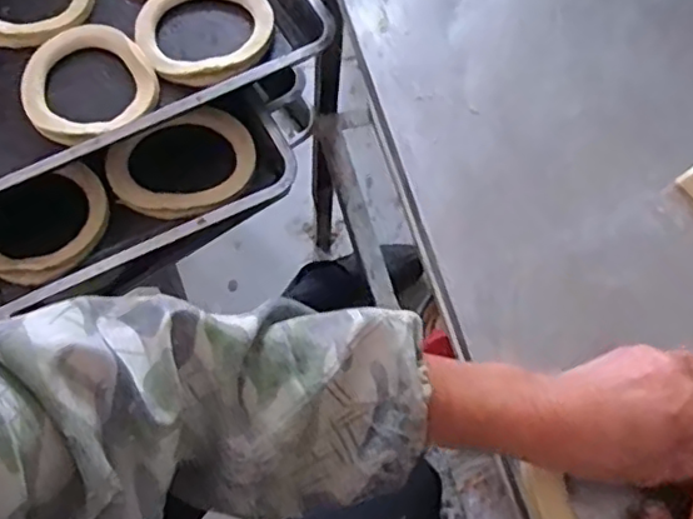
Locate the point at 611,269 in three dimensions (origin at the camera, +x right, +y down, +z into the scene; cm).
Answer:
(19.1, 0.5, 55.9)

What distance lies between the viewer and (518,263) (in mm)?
558

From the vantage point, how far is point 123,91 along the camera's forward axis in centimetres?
78.9

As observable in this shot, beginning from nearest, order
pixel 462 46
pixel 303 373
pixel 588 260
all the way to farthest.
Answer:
1. pixel 303 373
2. pixel 588 260
3. pixel 462 46

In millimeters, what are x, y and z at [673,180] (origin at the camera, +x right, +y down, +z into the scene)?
(250, -63, 593)

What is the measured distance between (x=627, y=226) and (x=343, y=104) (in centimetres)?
54.6

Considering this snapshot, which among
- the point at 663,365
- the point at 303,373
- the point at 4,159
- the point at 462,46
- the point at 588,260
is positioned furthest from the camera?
the point at 4,159

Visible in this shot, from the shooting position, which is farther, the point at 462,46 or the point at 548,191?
the point at 462,46

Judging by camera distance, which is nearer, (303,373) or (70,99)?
(303,373)

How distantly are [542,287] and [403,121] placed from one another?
0.580 feet

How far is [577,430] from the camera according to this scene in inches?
17.15

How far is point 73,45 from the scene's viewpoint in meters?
0.818

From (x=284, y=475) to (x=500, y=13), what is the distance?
18.49 inches

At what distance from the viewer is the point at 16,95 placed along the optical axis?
2.619 feet

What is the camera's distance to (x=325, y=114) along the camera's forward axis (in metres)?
1.031

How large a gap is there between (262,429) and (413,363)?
9.1 centimetres

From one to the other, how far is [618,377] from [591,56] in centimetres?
31.5

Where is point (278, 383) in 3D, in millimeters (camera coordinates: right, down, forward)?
(-38, 66, 392)

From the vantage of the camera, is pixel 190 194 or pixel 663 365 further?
pixel 190 194

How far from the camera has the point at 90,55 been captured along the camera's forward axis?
818 millimetres

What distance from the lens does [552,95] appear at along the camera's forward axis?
24.64 inches

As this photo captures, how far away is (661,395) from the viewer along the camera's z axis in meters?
0.437

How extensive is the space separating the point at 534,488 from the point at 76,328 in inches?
12.67
